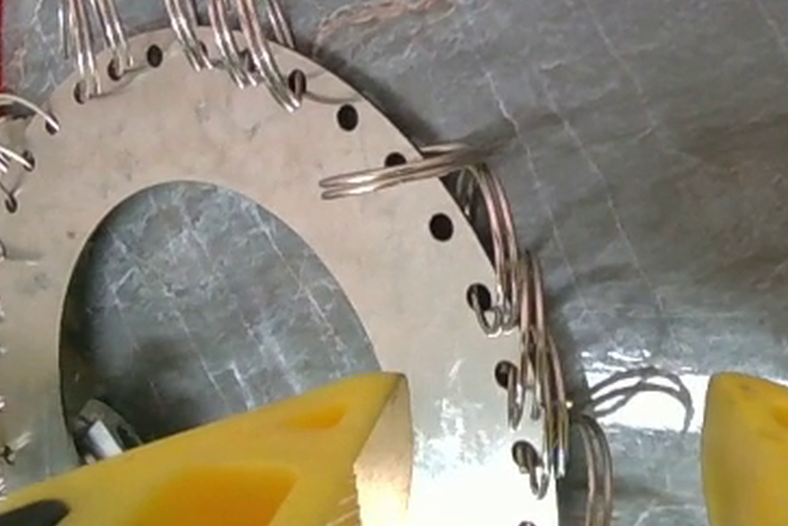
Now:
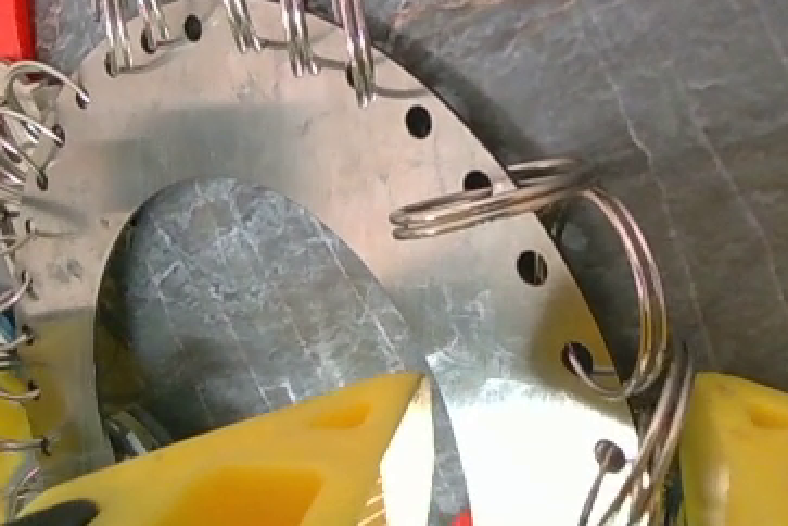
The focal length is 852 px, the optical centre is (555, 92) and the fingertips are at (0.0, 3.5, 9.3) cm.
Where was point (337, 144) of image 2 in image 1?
[281, 142]
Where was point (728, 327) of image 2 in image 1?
[583, 255]
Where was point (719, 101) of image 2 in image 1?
[563, 76]
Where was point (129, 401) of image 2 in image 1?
[89, 400]
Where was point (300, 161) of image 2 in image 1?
[249, 161]
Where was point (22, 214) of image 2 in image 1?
out of view
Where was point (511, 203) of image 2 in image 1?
[416, 170]
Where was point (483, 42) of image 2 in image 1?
[386, 47]
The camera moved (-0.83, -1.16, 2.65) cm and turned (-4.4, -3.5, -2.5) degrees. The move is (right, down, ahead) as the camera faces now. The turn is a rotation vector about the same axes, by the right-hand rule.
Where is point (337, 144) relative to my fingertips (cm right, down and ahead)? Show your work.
Same point in image 1: (281, 142)
Lens distortion: small
With the camera's turn undone = (281, 142) rotated by (4.4, 3.5, 2.5) degrees = (337, 66)
Shift in y = 66 − 144 = -78 px
Pixels from centre = 66 − 92 = -26 px
Depth = (focal length × move down − pixels from centre × move ahead) ÷ shift = (852 × (-1.16) − (-26) × 2.65) ÷ (-78) = (-988.32 − (-68.9)) ÷ (-78) = -919.42 ÷ (-78) = 11.8 cm
Right of the camera = (x − centre x) × depth ÷ focal length = (337 − 555) × 11.8 ÷ 852 = -3.0 cm
Down from the camera = (y − centre y) × depth ÷ focal length = (144 − 92) × 11.8 ÷ 852 = 0.7 cm
Offset = (right, down, depth) − fingertips = (-3.0, 0.7, 11.8) − (0.0, 3.5, 9.3) = (-3.0, -2.8, 2.5) cm
Would the fingertips close on that exact spot? no
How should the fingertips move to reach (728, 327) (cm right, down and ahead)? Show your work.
Same point in image 1: (583, 255)
Lens distortion: small
With the camera's turn undone = (583, 255) rotated by (4.4, 3.5, 2.5) degrees = (629, 191)
Shift in y = 191 − 327 = -136 px
Pixels from centre = 191 − 92 = 99 px
Depth = (focal length × move down − pixels from centre × move ahead) ÷ shift = (852 × (-1.16) − 99 × 2.65) ÷ (-136) = (-988.32 − 262.35) ÷ (-136) = -1250.67 ÷ (-136) = 9.2 cm
Right of the camera = (x − centre x) × depth ÷ focal length = (728 − 555) × 9.2 ÷ 852 = 1.9 cm
Down from the camera = (y − centre y) × depth ÷ focal length = (327 − 92) × 9.2 ÷ 852 = 2.5 cm
Offset = (right, down, depth) − fingertips = (1.9, 2.5, 9.2) − (0.0, 3.5, 9.3) = (1.9, -1.0, -0.1) cm
Would the fingertips close on that exact spot? yes
